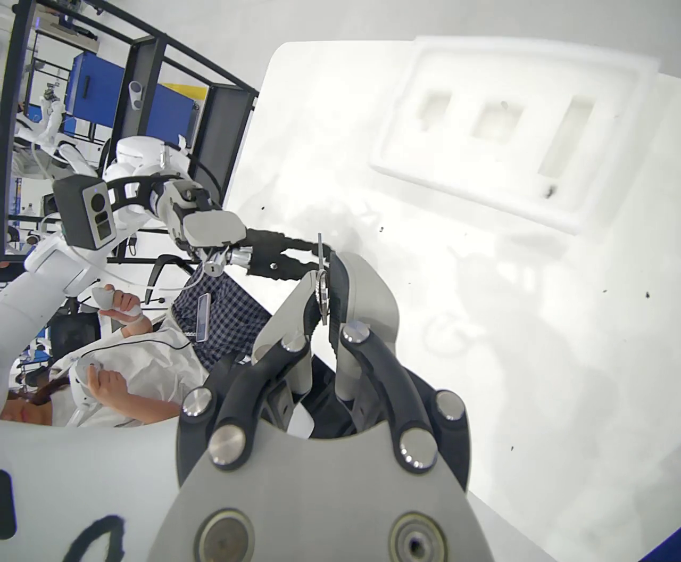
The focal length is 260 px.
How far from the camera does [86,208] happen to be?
225 mm

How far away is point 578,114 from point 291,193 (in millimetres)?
493

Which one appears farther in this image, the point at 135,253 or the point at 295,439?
the point at 135,253

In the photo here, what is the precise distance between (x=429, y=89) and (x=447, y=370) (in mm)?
434

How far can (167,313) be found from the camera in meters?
0.934

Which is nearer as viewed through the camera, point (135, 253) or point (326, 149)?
point (326, 149)

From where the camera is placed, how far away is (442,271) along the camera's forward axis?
395mm

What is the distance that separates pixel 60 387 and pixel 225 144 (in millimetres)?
1013

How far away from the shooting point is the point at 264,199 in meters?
0.631

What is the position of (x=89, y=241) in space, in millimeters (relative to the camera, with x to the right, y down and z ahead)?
(-241, -29, 241)

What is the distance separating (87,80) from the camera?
138.2 cm

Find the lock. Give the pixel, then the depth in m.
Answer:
(323, 291), 0.109 m

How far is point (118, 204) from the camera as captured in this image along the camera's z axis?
287 millimetres

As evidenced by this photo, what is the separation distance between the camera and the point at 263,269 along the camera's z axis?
1.006 feet

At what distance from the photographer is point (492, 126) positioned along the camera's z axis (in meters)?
0.327

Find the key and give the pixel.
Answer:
(322, 266)

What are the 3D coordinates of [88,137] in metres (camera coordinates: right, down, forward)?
(-3.013, -1.646, 2.923)

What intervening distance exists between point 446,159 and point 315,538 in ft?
1.363

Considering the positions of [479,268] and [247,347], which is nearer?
[479,268]
